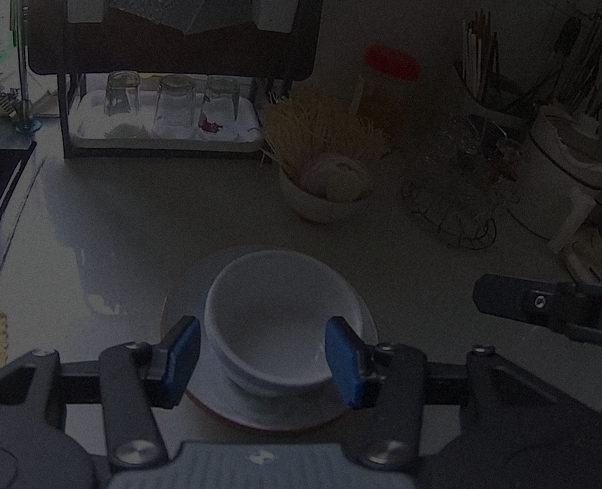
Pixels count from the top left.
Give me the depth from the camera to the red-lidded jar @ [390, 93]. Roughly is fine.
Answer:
Close to 63 centimeters.
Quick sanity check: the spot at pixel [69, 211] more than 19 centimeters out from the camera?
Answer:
Yes
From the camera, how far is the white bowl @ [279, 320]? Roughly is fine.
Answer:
Looks like 37 centimeters.
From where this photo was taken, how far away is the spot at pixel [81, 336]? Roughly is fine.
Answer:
The spot at pixel [81, 336] sits about 34 centimeters away.
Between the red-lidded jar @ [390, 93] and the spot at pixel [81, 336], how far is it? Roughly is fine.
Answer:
55 centimeters or so.
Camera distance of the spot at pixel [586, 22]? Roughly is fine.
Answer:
Estimated at 60 centimeters.
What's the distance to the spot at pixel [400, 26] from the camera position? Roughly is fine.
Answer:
It's about 63 centimeters away.
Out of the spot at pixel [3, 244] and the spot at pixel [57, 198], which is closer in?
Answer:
That's the spot at pixel [3, 244].
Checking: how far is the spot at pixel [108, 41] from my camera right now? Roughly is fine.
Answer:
48 centimeters.
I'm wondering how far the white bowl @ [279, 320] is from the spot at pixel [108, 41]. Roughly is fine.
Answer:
Close to 43 centimeters.
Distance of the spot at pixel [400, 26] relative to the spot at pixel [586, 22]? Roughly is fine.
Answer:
Approximately 40 centimeters.
